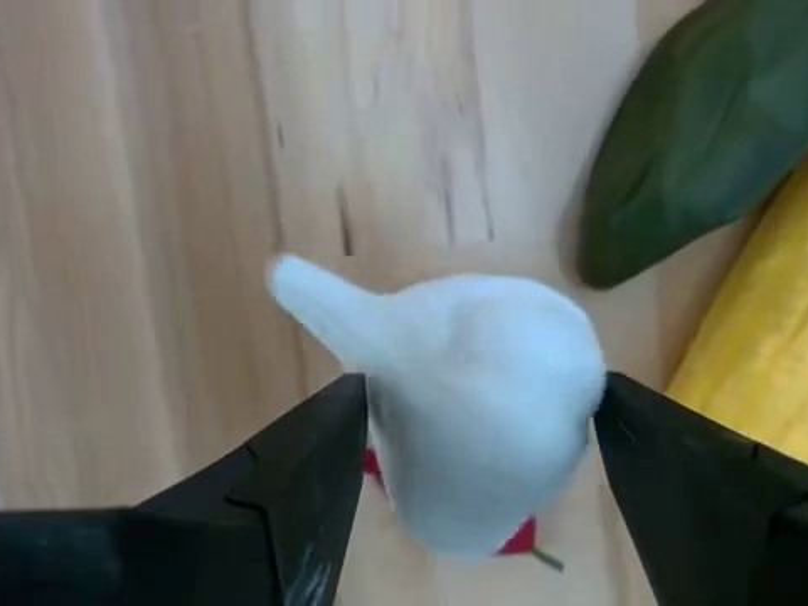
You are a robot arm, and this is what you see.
<question>Suppose the camera sits at the origin with axes x right, y down, z forward. Where, in m, is the garlic?</question>
<answer>(0.008, 0.008, 0.100)</answer>
<question>In m, what are the coordinates of the yellow corn cob in a camera-aligned frame (x right, y down, z forward) whose origin is the gripper's fingertip point?</question>
<answer>(0.066, -0.004, 0.009)</answer>
<question>Quick one: the dark green vegetable relative to the gripper fingertips, in m, axes x right, y down, z forward?</question>
<answer>(0.060, -0.069, 0.008)</answer>
